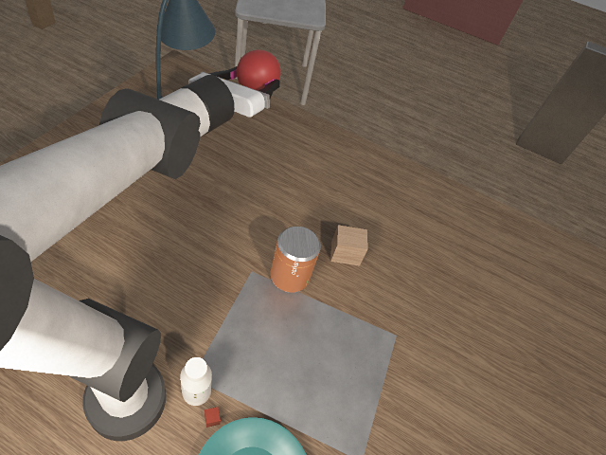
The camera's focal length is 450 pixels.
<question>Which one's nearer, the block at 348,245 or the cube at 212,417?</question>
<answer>The cube.</answer>
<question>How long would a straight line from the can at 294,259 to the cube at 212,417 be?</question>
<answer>Roughly 26.9cm.</answer>
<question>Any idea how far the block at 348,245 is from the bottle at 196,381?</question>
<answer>Roughly 37.3cm.</answer>
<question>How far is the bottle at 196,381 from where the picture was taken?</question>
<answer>Roughly 61.1cm.</answer>
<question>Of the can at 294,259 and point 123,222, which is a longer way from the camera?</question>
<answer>Point 123,222.</answer>
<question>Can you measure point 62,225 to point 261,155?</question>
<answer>Roughly 74.3cm.</answer>
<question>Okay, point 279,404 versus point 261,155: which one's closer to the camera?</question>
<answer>Point 279,404.</answer>
